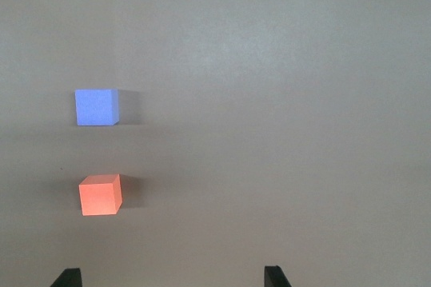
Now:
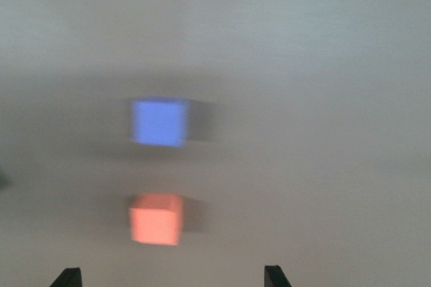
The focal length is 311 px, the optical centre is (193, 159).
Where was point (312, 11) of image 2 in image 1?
[212, 14]
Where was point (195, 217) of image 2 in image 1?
[136, 192]
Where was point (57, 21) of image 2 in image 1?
[5, 26]
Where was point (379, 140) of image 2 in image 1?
[277, 113]
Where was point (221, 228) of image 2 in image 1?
[160, 200]
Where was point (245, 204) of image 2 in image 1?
[178, 176]
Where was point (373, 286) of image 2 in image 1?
[292, 240]
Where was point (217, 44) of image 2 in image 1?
[141, 42]
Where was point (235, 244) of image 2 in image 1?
[173, 214]
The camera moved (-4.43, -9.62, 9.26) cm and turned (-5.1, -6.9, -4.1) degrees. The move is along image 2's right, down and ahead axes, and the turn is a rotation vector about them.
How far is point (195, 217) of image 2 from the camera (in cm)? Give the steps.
Match in image 1: (136, 192)
Lens distortion: small
With the camera's turn undone = (136, 192) rotated by (5.1, 6.9, 4.1) degrees = (173, 161)
Parallax in y = 161 - 217 = -56 px
Pixels from centre = 161 - 159 = 2 px
Depth = (focal length × move down - pixels from centre × move ahead) / parallax = (311 × (-9.62) - 2 × 9.26) / (-56) = (-2991.82 - 18.52) / (-56) = -3010.34 / (-56) = 53.8 cm
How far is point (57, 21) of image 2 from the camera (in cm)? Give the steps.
Match in image 1: (5, 26)
Lens distortion: small
With the camera's turn undone = (5, 26) rotated by (5.1, 6.9, 4.1) degrees = (57, -10)
Parallax in y = -10 - 21 = -31 px
Pixels from centre = -10 - 159 = -169 px
Depth = (focal length × move down - pixels from centre × move ahead) / parallax = (311 × (-9.62) - (-169) × 9.26) / (-31) = (-2991.82 - (-1564.94)) / (-31) = -1426.88 / (-31) = 46.0 cm
